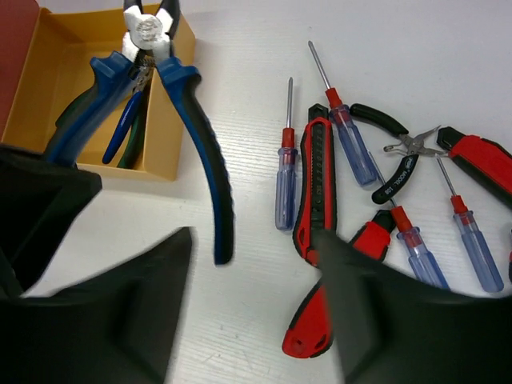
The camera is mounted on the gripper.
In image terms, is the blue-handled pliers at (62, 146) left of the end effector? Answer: yes
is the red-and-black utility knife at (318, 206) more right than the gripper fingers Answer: yes
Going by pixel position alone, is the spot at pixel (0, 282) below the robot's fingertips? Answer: Yes.
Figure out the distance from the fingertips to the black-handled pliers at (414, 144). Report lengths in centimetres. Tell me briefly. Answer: I estimate 21.7 cm.
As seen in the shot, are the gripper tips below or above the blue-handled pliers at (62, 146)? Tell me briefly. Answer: In the shot, the gripper tips are below the blue-handled pliers at (62, 146).
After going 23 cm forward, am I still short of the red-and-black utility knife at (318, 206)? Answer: no
